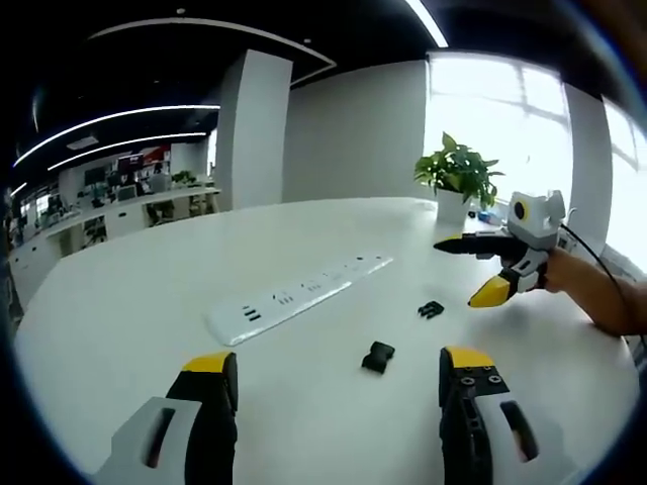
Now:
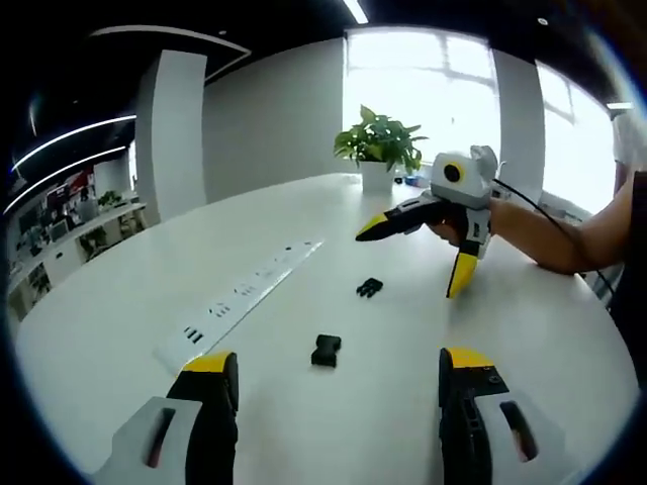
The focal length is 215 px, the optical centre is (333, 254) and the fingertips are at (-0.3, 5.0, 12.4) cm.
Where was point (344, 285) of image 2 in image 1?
[406, 303]
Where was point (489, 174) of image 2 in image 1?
[555, 217]
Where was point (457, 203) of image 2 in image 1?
[522, 241]
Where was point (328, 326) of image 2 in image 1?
[384, 336]
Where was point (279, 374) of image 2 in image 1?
[326, 369]
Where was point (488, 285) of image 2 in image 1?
[537, 328]
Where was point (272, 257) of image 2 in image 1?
[342, 263]
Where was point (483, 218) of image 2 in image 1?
[538, 258]
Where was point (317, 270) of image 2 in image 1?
[383, 284]
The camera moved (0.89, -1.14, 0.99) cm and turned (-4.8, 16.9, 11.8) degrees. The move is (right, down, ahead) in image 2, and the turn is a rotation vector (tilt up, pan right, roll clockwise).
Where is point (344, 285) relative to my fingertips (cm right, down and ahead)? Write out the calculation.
In image 1: (406, 303)
Lens distortion: too large to triangulate
Depth by eye ≈ 25.1 cm
Right of the camera = (x − centre x) × depth / focal length = (344 − 333) × 25.1 / 215 = 1.3 cm
Down from the camera = (y − centre y) × depth / focal length = (285 − 254) × 25.1 / 215 = 3.6 cm
Offset = (right, down, depth) − fingertips = (1.3, 3.6, 25.1) − (-0.3, 5.0, 12.4) = (1.6, -1.4, 12.7) cm
Between the fingers? no
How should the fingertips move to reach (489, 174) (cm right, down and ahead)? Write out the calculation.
In image 1: (555, 217)
Lens distortion: too large to triangulate
Depth by eye ≈ 20.2 cm
Right of the camera ≈ 19.6 cm
Down from the camera ≈ -10.0 cm
Offset = (right, down, depth) − fingertips = (19.6, -10.0, 20.2) − (-0.3, 5.0, 12.4) = (19.9, -15.0, 7.8) cm
Between the fingers? no
